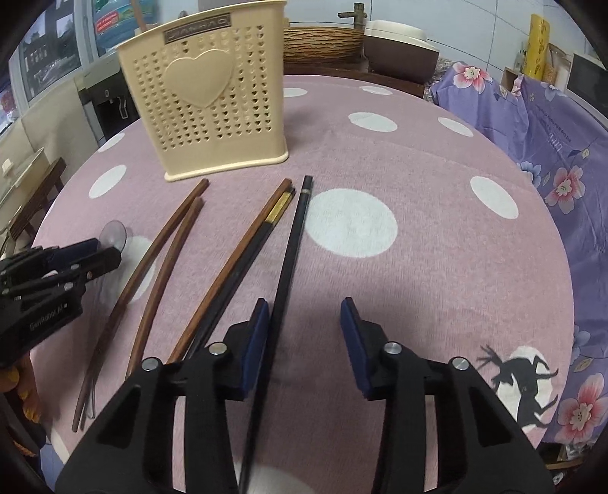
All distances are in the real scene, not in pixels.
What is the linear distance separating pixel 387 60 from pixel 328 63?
0.697ft

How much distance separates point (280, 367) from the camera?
0.356ft

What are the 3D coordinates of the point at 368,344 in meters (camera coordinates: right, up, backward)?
(0.025, -0.038, -0.083)

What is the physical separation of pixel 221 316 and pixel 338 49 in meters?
0.820

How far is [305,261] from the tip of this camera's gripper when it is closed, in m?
0.032

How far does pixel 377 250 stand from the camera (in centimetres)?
15.3

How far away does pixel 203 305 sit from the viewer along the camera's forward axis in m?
0.125

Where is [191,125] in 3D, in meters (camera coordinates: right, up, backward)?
(-0.099, 0.105, -0.168)

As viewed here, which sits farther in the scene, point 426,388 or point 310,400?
point 310,400

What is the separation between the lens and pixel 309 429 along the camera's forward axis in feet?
0.289

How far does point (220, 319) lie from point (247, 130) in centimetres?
15.8

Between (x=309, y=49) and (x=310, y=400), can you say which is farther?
(x=309, y=49)

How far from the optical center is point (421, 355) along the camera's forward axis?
0.356 ft

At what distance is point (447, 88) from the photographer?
0.476 metres

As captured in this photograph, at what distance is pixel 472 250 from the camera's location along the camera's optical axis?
5.94 inches

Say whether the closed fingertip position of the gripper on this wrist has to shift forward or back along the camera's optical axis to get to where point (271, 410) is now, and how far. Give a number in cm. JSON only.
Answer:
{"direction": "back", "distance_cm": 3.5}

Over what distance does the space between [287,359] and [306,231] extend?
0.284 feet

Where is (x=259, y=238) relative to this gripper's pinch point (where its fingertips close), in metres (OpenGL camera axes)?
(-0.031, 0.041, -0.024)

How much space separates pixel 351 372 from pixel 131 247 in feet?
0.617

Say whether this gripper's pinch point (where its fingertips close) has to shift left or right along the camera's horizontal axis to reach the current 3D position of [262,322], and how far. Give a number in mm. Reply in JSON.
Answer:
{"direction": "left", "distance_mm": 21}

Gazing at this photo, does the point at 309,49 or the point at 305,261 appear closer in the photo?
the point at 305,261

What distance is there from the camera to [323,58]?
0.583 m

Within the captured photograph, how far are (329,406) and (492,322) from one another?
12.1 cm

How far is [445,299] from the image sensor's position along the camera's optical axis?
0.421 feet

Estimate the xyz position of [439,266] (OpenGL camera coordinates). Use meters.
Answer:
(0.094, -0.015, -0.143)

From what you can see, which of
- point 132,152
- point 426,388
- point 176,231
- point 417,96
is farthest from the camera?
point 417,96

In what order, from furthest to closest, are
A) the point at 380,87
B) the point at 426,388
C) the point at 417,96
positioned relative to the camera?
1. the point at 417,96
2. the point at 380,87
3. the point at 426,388
